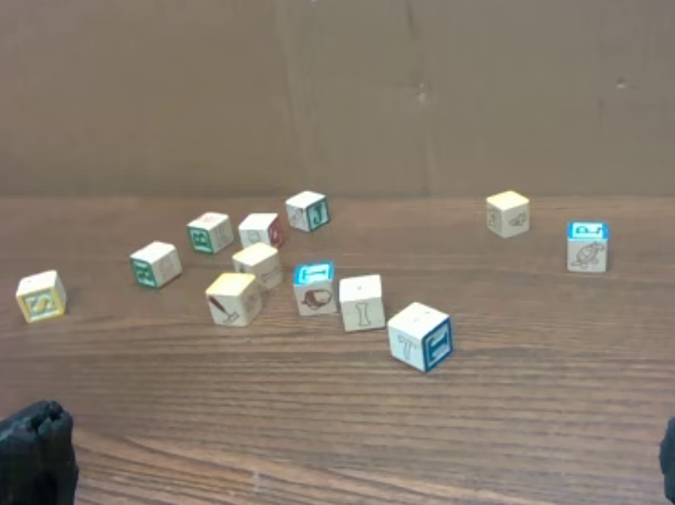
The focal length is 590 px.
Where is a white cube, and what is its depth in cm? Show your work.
Location: (360, 290)
Edge pixels: (358, 278), (365, 329)
Size in the image = sqrt((365 - 358)^2 + (329 - 278)^2) = 51 px
Real size: about 3.8 cm
Depth = focal length * real size / size in the image = 590 * 3.8 / 51 = 44.0 cm
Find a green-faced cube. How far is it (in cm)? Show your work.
Location: (157, 268)
Edge pixels: (135, 275), (178, 254)
Size in the image = sqrt((178 - 135)^2 + (275 - 254)^2) = 48 px
Real size: about 4.3 cm
Depth = focal length * real size / size in the image = 590 * 4.3 / 48 = 52.9 cm
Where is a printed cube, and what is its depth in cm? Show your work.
Location: (420, 323)
Edge pixels: (420, 303), (420, 369)
Size in the image = 369 - 303 = 66 px
Real size: about 4.4 cm
Depth = focal length * real size / size in the image = 590 * 4.4 / 66 = 39.3 cm
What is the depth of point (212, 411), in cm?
38.1
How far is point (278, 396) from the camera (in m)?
0.386
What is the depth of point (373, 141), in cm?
64.9
